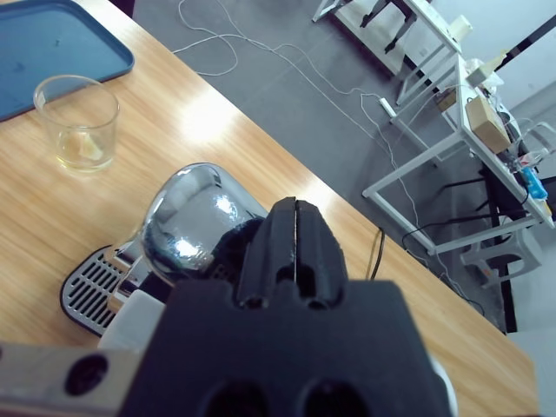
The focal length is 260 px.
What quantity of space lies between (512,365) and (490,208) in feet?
8.170

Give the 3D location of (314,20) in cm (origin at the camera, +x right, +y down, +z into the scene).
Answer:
(31.6, -214.3, 273.4)

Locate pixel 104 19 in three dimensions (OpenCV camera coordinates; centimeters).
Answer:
(-29.4, -32.9, 40.8)

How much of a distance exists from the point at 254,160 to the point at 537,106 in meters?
4.553

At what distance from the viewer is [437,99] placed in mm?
3362

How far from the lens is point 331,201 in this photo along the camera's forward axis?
51.1cm

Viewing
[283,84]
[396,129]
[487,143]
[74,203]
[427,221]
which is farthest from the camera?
[396,129]

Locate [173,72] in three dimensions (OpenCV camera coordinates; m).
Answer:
(-0.191, -0.253, 0.437)

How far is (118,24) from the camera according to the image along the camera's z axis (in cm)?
41.9

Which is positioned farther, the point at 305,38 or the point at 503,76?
the point at 503,76

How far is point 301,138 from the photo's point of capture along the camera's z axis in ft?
5.884

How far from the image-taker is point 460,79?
1751mm

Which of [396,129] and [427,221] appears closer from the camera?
[427,221]

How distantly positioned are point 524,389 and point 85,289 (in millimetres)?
915

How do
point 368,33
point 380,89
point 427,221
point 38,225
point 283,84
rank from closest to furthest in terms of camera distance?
point 38,225
point 283,84
point 427,221
point 380,89
point 368,33

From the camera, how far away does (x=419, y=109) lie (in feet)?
10.175

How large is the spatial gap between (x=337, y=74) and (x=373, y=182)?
122.1 cm

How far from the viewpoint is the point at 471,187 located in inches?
120.79

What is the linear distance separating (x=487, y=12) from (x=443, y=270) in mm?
3340

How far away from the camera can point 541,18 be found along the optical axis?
2813 mm

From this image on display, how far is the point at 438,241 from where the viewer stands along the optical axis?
2.124 m

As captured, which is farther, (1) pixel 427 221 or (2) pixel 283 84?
(1) pixel 427 221

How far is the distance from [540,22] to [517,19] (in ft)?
0.882
